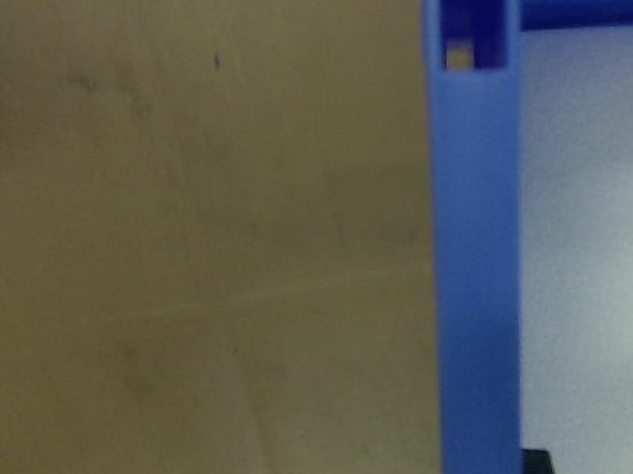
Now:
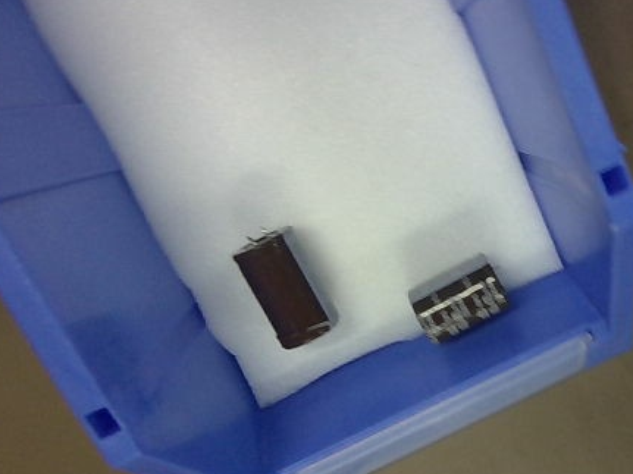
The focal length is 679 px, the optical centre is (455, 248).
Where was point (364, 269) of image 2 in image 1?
out of view
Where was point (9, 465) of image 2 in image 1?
out of view
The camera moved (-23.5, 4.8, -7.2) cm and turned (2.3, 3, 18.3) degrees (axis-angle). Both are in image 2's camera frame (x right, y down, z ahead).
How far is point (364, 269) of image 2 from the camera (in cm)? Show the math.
Same point in image 1: out of view, so can't triangulate
Estimated depth ~ 34.6 cm
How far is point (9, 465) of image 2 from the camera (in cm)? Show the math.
Same point in image 1: out of view, so can't triangulate
Estimated depth ~ 37.0 cm
